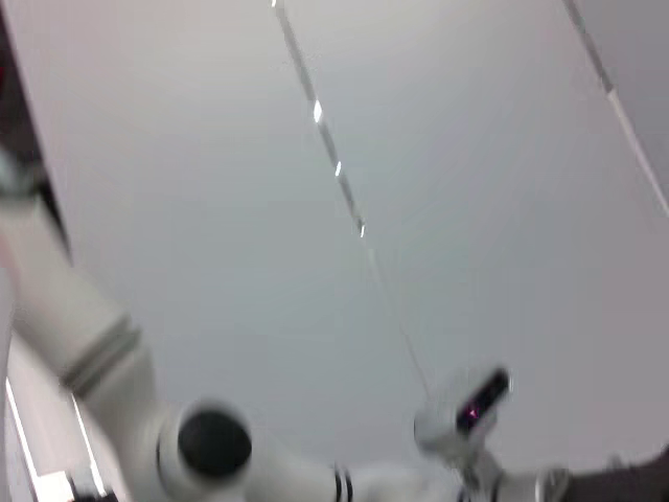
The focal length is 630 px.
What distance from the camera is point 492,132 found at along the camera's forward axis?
0.889m

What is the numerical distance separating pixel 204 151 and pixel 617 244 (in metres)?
0.581

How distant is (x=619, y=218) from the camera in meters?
0.866

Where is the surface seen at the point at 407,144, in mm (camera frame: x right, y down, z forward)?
(92, -152, 890)

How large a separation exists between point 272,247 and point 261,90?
0.229 meters

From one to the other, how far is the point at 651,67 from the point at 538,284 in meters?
0.353

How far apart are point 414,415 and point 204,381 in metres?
0.281

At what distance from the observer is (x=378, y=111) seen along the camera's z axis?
89.9 centimetres

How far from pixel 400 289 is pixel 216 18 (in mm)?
475

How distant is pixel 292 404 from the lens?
836 mm

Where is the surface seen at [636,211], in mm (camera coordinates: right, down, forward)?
(399, -55, 867)

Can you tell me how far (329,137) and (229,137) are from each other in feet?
0.466

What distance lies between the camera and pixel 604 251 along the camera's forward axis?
0.859m

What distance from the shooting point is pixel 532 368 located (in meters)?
0.836

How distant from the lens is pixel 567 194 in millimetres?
873

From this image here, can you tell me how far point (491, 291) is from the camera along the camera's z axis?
0.854m

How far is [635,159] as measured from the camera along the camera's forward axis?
87.9cm

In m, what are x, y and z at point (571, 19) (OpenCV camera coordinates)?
(0.328, -0.334, 0.914)
